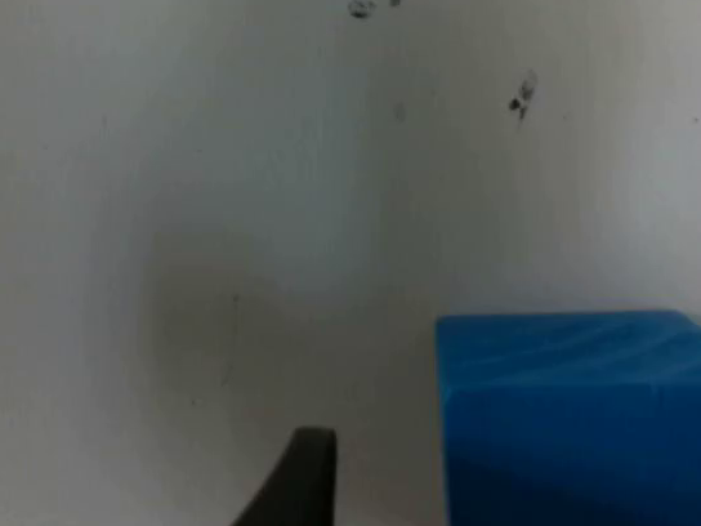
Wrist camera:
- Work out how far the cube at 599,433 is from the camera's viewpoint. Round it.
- That's 11cm.
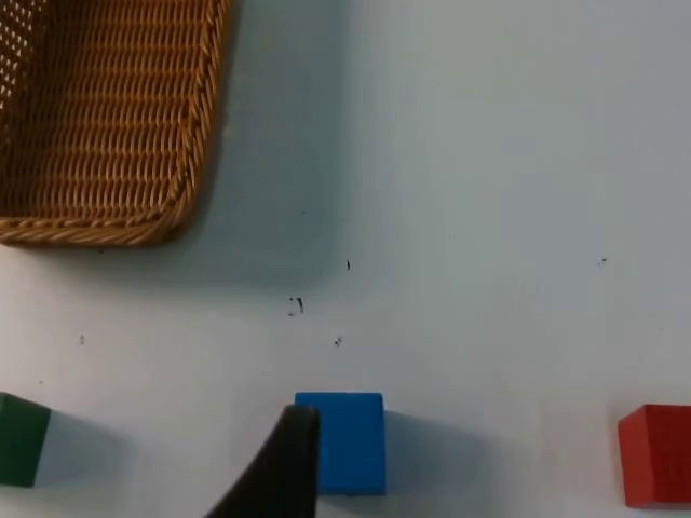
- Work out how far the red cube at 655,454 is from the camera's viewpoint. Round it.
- That's 33cm.
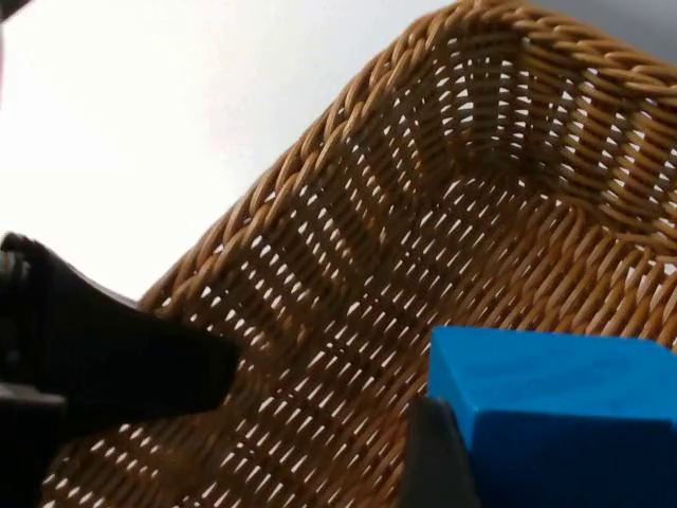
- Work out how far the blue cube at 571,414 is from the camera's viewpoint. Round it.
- That's 10cm.
